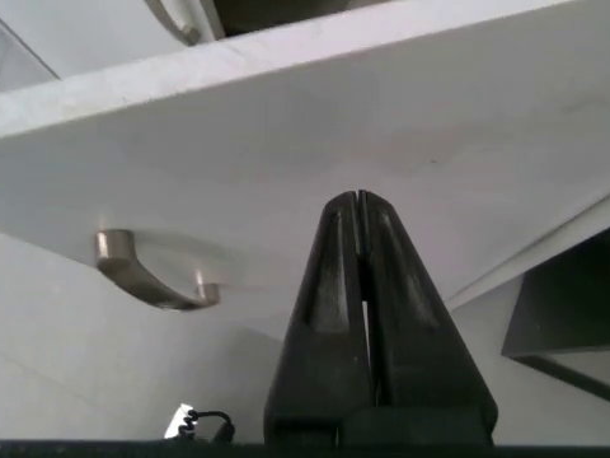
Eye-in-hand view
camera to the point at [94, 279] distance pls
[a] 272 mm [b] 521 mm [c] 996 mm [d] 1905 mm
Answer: [c] 996 mm
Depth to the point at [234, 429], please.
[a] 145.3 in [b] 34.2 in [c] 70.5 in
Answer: [b] 34.2 in
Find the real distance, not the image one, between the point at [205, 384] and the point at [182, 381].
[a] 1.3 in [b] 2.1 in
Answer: [b] 2.1 in
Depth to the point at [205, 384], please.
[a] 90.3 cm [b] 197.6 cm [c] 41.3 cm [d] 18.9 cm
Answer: [a] 90.3 cm
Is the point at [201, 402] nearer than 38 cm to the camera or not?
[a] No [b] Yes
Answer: [a] No
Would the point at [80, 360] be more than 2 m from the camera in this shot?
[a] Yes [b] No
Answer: [b] No
